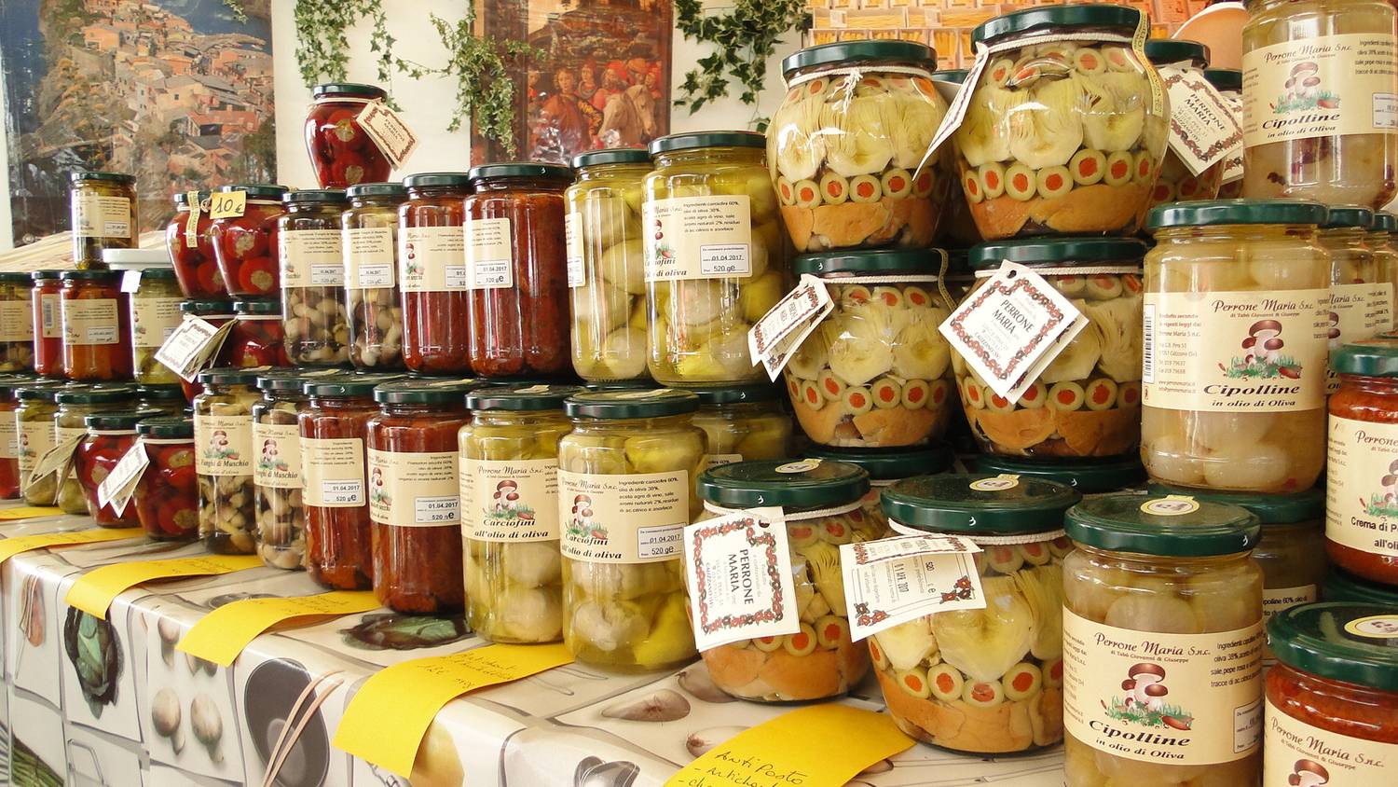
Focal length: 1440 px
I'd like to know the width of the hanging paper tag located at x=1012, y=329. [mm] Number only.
52

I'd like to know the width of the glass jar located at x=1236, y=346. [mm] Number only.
85

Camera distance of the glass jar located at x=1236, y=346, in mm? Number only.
675

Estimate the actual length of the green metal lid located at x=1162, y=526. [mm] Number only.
83

